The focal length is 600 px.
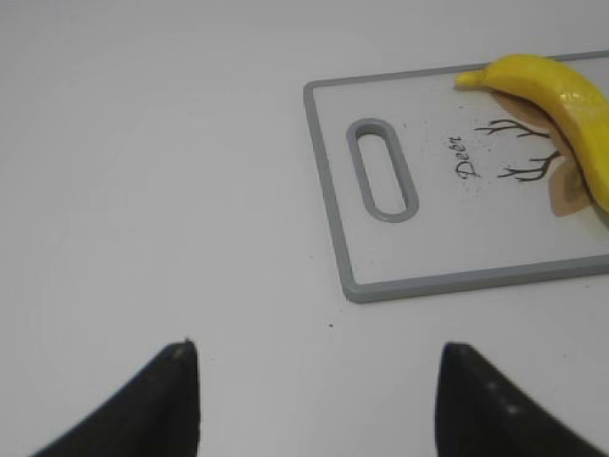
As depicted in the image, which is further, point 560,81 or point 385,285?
point 560,81

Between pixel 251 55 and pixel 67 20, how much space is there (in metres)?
0.204

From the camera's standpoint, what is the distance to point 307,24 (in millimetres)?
598

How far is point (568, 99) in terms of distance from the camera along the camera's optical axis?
1.506 ft

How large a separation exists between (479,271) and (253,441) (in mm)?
182

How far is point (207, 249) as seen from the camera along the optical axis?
0.425 m

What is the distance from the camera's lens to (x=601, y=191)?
0.412 metres

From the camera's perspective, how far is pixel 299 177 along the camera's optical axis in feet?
1.530

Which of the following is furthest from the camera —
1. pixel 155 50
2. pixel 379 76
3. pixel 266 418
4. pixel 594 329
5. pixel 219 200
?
pixel 155 50

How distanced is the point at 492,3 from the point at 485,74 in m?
0.150

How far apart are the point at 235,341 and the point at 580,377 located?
20.9cm

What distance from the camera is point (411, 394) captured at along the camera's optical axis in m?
0.353

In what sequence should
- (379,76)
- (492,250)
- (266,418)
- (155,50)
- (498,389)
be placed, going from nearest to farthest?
(498,389), (266,418), (492,250), (379,76), (155,50)

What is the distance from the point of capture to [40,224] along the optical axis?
44.5 centimetres

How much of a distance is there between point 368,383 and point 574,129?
0.822ft

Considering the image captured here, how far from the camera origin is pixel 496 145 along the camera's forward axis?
47.2 cm

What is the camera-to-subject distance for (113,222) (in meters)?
0.443

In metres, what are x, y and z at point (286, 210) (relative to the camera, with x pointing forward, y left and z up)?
(0.445, 0.013, 0.014)

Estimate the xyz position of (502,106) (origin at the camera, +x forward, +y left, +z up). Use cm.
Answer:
(50.0, -16.5, 10.2)

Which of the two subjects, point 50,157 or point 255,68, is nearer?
point 50,157

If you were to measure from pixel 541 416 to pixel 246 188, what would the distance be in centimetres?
38.4

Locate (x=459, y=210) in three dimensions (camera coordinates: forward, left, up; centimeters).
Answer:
(43.2, -11.2, 1.3)

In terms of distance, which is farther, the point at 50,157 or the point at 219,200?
the point at 50,157
